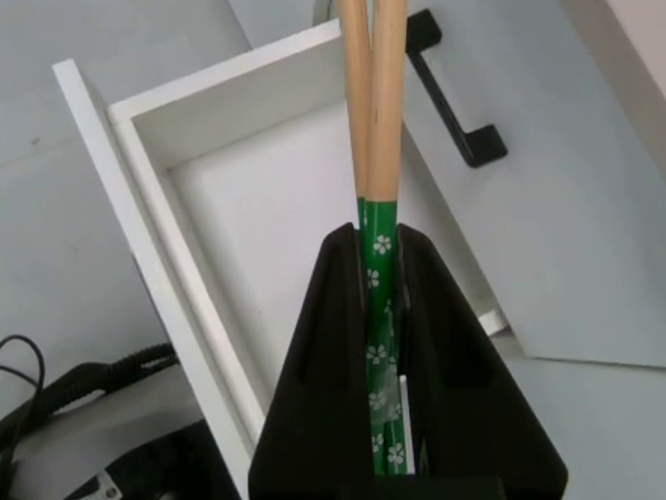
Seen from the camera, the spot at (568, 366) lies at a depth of 0.325 m.
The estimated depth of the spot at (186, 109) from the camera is 0.464 m.
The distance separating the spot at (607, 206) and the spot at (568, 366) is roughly 0.145 m.
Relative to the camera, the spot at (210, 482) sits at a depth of 0.654 m.
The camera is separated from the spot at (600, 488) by 0.362 m.
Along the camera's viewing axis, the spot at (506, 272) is 0.350 m out.
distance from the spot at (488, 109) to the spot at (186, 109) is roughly 0.297 m
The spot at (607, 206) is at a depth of 0.223 m.
